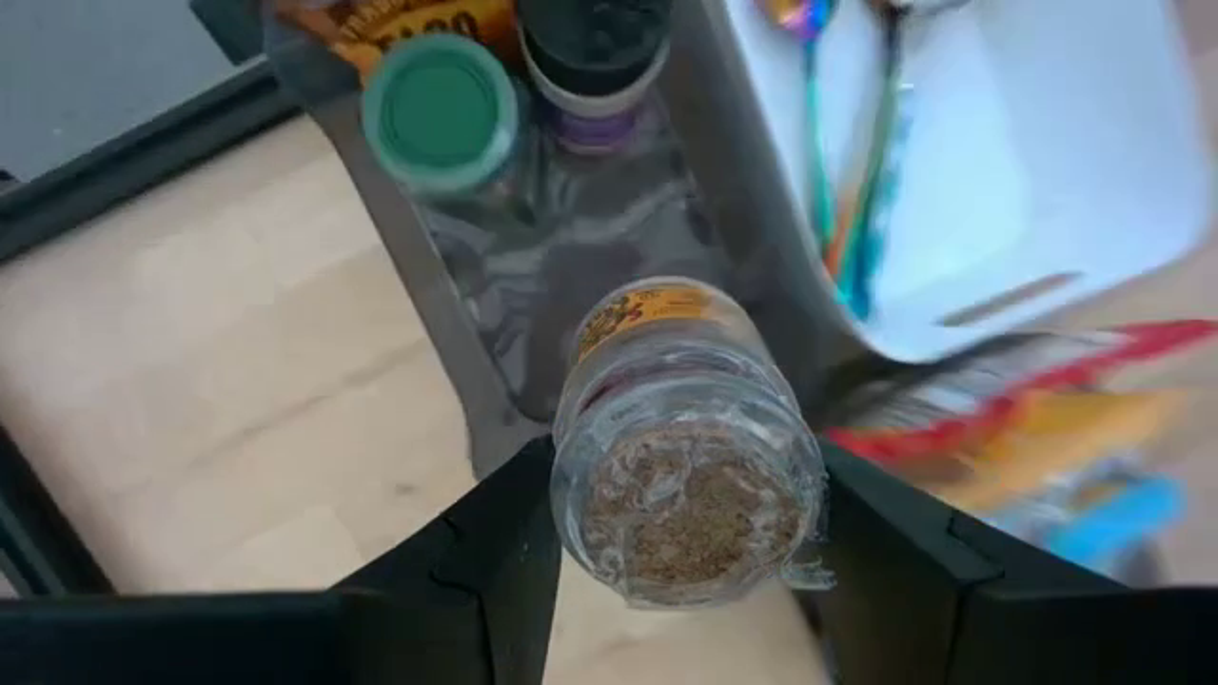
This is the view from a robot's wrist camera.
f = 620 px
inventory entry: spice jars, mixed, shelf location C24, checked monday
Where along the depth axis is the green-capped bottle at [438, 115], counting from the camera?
0.177 m
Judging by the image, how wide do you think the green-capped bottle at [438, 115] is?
0.046 m
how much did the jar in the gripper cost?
there's no way to tell its price from the photo.
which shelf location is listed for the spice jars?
C24
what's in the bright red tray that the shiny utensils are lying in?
that tray is white, not red, and it just holds the utensils
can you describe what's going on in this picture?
a dark gripper is holding a clear jar with brownish contents over a narrow grey bin on a light wood surface. the bin already has a couple of other containers and an orange packet in it. to the right there's a white tray with some shiny colorful utensils, plus a few blurry colorful packets.
